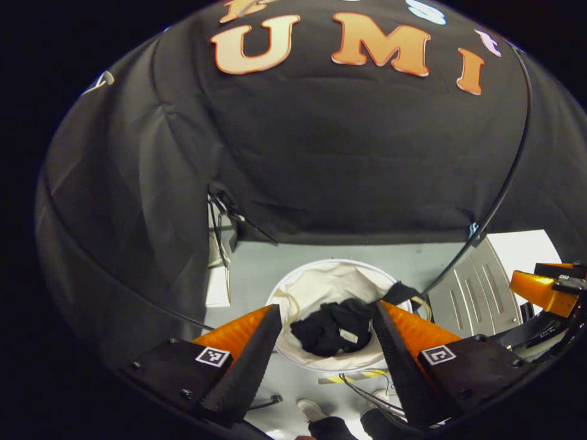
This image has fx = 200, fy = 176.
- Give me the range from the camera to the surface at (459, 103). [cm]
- ~37.6 cm
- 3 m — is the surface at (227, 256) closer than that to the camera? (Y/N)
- Y
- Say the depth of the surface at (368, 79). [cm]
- ~46.6 cm
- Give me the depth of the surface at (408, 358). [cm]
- ~5.9 cm
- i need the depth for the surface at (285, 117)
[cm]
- ~65.4 cm
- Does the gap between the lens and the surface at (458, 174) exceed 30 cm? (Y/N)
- Y
